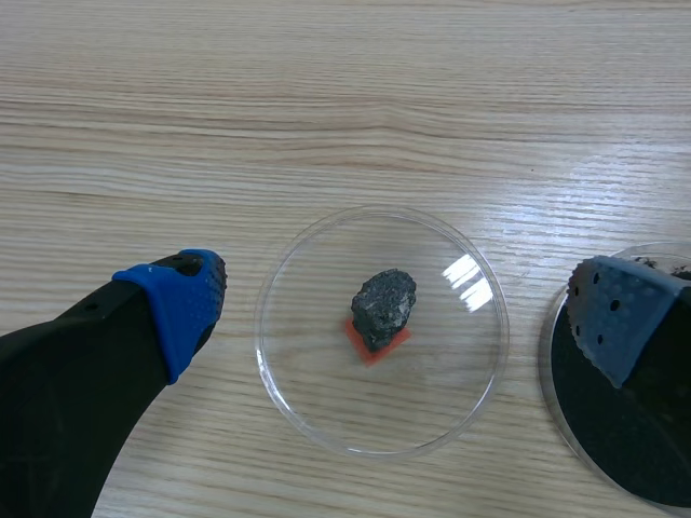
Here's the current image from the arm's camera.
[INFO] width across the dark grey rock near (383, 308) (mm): 29
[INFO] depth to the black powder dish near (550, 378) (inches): 6.1
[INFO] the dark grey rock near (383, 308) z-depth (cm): 15.0
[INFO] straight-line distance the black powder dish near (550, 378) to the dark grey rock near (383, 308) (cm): 6.7
